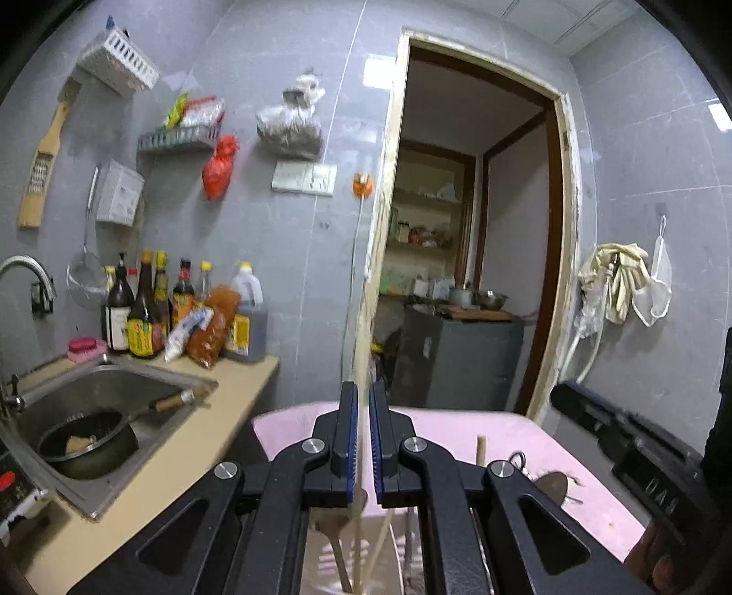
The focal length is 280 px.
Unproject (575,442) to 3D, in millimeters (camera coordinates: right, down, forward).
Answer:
(812, 470, 763)

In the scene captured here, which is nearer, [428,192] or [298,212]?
[298,212]

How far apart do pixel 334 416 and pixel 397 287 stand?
6.597 feet

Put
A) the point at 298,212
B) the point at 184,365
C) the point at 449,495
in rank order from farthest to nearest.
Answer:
1. the point at 298,212
2. the point at 184,365
3. the point at 449,495

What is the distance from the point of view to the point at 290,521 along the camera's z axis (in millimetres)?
51

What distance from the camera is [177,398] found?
1.354 ft

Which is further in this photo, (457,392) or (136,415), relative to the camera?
(457,392)

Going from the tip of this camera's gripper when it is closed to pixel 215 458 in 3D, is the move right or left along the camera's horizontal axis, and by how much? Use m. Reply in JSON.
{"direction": "left", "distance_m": 0.200}

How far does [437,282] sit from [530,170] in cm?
106.3

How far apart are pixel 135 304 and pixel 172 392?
0.834ft

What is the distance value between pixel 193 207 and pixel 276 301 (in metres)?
0.40

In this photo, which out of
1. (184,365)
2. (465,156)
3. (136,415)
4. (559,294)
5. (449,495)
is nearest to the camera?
(449,495)

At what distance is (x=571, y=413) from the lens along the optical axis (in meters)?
0.12

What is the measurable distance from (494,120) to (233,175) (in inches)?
69.49

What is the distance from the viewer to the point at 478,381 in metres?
1.25

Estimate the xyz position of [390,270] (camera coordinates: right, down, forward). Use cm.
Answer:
(21.8, -37.3, 214.0)

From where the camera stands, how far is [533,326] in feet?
3.98

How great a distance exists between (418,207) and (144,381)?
211.5 centimetres

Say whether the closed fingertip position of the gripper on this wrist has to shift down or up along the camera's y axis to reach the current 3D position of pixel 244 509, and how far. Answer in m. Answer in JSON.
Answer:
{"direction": "down", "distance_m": 0.020}

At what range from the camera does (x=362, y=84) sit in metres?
0.66

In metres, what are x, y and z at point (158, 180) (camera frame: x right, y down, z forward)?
(-0.660, -0.449, 0.651)

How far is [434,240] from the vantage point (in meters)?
2.08

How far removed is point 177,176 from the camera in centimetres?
65.9

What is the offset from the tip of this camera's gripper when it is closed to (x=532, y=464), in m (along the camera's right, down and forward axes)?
(0.306, 0.224, 0.255)

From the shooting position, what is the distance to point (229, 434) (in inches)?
15.01

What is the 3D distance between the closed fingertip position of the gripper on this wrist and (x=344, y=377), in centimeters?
69.3
